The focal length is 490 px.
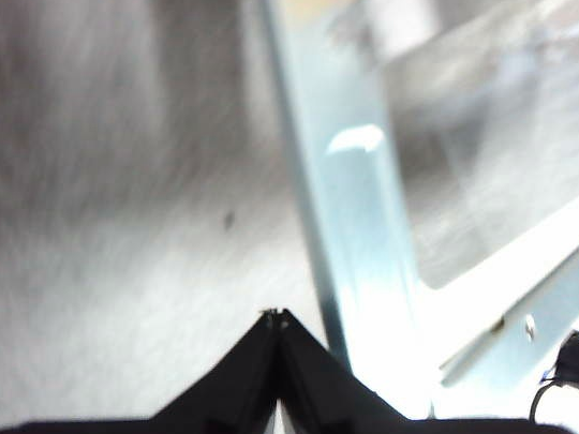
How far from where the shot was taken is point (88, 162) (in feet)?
0.435

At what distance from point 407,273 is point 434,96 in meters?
0.091

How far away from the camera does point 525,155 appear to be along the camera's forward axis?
319 mm

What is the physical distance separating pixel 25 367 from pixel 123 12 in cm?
9.9

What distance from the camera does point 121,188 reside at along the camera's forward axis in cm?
14.1

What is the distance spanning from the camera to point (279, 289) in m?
0.195

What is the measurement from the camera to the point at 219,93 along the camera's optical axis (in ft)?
0.523

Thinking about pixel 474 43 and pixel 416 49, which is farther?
pixel 474 43

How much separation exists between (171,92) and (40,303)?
0.232ft

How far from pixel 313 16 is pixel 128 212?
9.5 cm

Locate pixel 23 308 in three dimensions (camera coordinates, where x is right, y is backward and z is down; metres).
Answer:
(-0.070, -0.127, 0.024)

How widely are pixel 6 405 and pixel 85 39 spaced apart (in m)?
0.099

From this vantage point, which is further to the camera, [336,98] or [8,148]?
[336,98]

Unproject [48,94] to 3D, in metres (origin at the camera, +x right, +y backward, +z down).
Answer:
(-0.060, -0.122, -0.031)

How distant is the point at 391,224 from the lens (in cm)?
20.6

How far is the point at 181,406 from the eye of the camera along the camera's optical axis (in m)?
0.081

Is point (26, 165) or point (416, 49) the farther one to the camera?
point (416, 49)

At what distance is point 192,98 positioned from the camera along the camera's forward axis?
15.3 cm

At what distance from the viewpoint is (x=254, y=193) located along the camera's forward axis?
178 millimetres

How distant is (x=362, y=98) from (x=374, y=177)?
33mm

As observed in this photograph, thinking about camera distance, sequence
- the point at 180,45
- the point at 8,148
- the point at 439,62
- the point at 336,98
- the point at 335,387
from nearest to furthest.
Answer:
the point at 335,387 < the point at 8,148 < the point at 180,45 < the point at 336,98 < the point at 439,62

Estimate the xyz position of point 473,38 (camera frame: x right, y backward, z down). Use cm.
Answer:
(9.5, -25.7, -9.2)

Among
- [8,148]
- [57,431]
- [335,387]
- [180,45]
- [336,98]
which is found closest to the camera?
[57,431]
